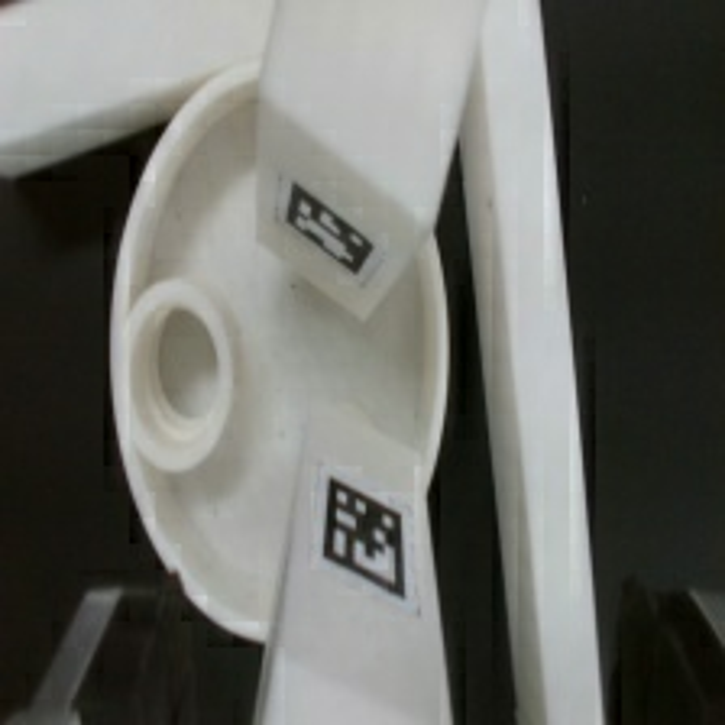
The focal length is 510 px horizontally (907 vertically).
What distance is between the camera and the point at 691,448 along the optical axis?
0.690 feet

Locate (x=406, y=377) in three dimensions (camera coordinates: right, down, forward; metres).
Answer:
(0.014, 0.004, 0.182)

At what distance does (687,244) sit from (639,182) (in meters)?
0.026

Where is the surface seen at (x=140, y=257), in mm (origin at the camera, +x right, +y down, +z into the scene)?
(-70, -17, 157)

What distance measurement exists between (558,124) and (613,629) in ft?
0.385

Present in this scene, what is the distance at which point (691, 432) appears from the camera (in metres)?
0.210

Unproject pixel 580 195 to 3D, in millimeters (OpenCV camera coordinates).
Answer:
(82, -35, 197)

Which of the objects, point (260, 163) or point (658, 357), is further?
point (658, 357)

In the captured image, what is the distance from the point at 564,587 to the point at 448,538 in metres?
0.043

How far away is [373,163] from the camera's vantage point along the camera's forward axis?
0.093 metres

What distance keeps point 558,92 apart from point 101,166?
6.43 inches

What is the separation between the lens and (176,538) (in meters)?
0.161

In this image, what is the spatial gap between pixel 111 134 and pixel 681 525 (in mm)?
231

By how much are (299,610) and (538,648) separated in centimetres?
10.6

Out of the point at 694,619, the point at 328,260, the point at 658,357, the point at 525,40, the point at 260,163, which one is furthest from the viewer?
the point at 658,357

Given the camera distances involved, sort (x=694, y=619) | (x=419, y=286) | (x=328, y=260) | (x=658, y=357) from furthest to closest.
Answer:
(x=658, y=357) > (x=419, y=286) > (x=328, y=260) > (x=694, y=619)

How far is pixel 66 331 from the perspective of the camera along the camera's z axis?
17.4cm

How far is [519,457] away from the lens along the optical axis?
0.170 m

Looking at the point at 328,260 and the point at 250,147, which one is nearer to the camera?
the point at 328,260

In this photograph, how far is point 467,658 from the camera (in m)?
0.203

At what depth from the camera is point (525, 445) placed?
0.552 ft

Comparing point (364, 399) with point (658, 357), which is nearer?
point (364, 399)

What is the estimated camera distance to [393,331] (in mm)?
181
